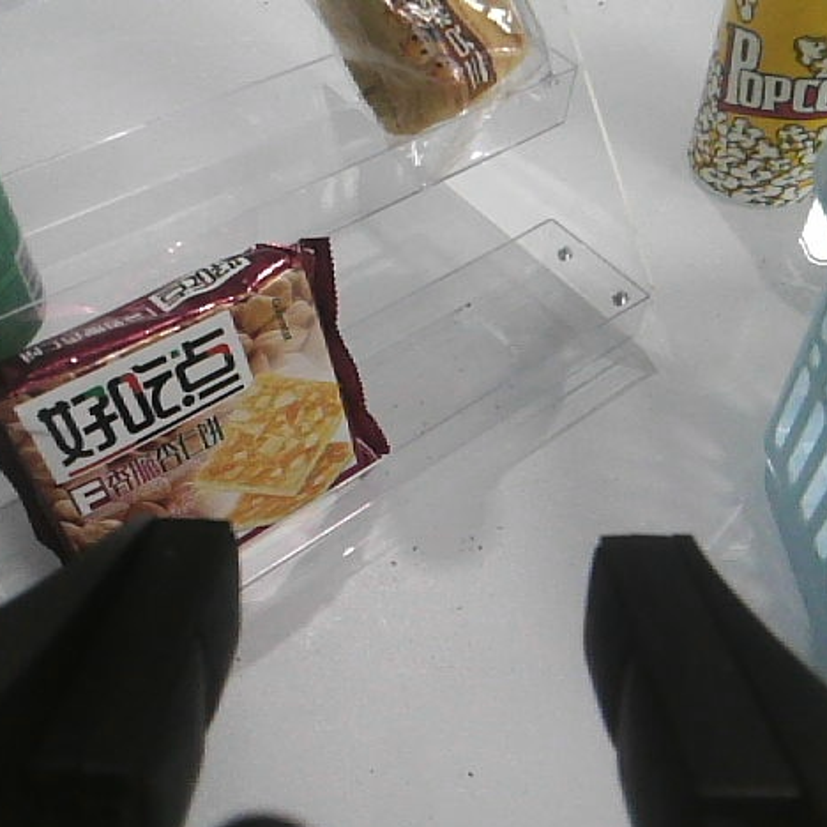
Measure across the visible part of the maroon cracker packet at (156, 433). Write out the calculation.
True size ~ 13.4 cm
Edge pixels: (22, 496), (344, 348)
Apparent size = sqrt((344 - 22)**2 + (496 - 348)**2) = 354 px
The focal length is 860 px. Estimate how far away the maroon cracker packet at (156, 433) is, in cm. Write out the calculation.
Distance = focal length * true size / apparent size = 860 * 13.4 / 354 = 32.6 cm
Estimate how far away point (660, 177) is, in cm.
57.9
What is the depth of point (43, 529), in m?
0.320
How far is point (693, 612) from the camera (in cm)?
9.5
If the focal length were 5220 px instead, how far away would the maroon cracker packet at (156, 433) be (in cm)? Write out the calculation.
Distance = focal length * true size / apparent size = 5220 * 13.4 / 354 = 197.6 cm
